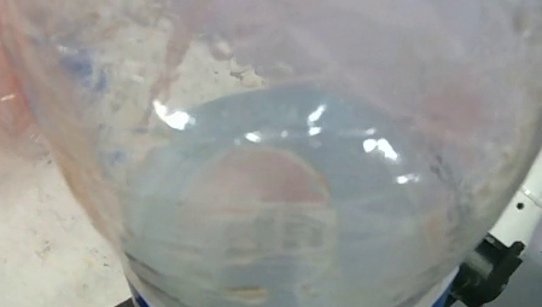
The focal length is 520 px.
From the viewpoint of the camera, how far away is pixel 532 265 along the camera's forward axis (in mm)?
765

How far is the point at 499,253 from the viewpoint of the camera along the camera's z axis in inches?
17.60

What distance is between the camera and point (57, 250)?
445 millimetres

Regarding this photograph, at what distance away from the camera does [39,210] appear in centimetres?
46.7

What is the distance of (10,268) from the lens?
0.41 m

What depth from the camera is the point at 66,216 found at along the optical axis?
1.558ft

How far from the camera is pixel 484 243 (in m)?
0.45

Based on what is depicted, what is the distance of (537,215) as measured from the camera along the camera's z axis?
0.45 m

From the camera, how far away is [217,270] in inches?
1.86
